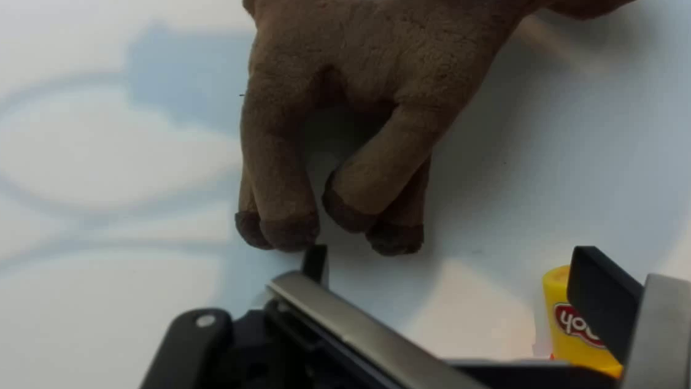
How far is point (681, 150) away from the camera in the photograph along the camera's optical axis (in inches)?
9.23

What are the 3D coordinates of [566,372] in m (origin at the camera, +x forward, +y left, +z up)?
(0.090, -0.045, -0.036)

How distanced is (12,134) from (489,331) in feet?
0.927

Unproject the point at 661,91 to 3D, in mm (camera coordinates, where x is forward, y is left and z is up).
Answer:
(230, -166, 54)

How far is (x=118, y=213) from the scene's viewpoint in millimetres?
252

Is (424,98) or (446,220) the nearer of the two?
(424,98)

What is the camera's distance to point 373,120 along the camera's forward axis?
0.237m

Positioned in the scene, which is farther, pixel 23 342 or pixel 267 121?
pixel 23 342

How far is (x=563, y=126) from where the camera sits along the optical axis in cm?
23.5

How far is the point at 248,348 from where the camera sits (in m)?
0.107

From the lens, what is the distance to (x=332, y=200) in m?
0.209

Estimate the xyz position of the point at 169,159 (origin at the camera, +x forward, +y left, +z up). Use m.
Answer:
(0.245, 0.094, 0.018)

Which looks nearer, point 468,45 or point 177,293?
point 468,45

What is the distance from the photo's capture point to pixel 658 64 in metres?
0.227

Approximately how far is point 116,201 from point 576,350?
0.853 feet

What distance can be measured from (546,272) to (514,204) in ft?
0.147

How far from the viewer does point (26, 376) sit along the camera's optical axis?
276 millimetres

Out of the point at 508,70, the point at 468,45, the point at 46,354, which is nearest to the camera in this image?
the point at 468,45

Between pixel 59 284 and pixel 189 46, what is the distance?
0.504 ft

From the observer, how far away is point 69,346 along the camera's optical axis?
0.271 metres

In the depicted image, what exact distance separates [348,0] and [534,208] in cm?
14.8

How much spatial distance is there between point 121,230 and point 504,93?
0.220 meters

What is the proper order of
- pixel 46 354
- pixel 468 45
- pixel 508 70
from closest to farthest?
pixel 468 45 → pixel 508 70 → pixel 46 354
